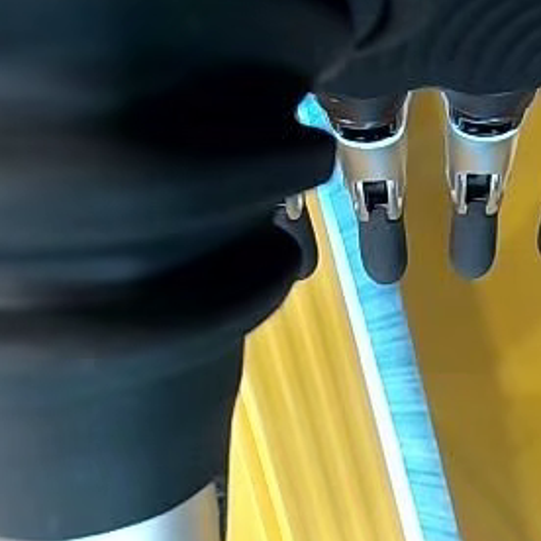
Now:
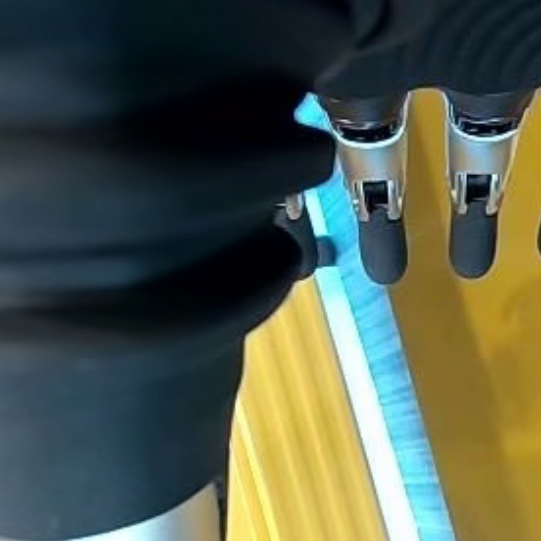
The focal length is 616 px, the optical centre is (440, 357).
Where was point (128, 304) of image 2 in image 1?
on the gripper
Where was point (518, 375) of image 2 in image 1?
[513, 298]
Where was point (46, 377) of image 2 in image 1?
on the gripper
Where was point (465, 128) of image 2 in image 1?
on the gripper
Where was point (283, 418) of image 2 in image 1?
hidden
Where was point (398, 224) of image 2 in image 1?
on the gripper
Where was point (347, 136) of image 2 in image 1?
on the gripper
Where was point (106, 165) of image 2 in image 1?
on the gripper
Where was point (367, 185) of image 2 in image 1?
on the gripper
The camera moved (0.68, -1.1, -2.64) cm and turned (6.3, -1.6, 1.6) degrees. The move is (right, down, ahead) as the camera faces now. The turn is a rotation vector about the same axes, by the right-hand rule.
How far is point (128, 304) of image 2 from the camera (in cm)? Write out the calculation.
In image 1: it moves with the camera, so can't triangulate
Depth by eye: about 5.1 cm
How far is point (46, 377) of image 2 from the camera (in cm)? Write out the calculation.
In image 1: it moves with the camera, so can't triangulate
Depth by eye: about 5.0 cm
